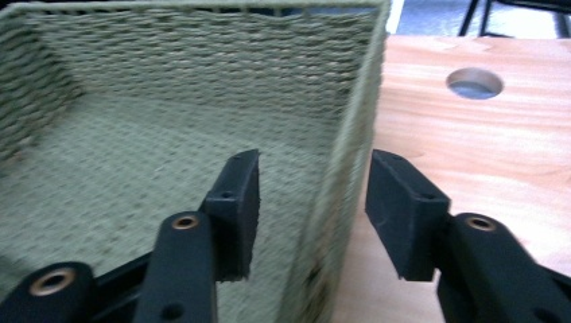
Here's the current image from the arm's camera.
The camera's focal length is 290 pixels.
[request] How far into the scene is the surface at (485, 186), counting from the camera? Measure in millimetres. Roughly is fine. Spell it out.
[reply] two hundred nineteen millimetres
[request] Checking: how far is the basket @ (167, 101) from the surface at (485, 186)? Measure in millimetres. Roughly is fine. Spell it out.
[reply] three hundred twenty-six millimetres
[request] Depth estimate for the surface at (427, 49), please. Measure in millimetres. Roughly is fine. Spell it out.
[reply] three hundred thirty-one millimetres
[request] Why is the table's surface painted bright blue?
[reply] The table's surface isn't blue; it's a light, pinkish wood colour.
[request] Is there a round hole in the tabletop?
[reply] Yes, there is.
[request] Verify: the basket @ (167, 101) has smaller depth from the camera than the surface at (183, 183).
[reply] no
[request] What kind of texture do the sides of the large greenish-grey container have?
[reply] Its sides have a woven, wicker-like texture.
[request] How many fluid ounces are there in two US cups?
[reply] Two US cups equal 16 US fluid ounces.
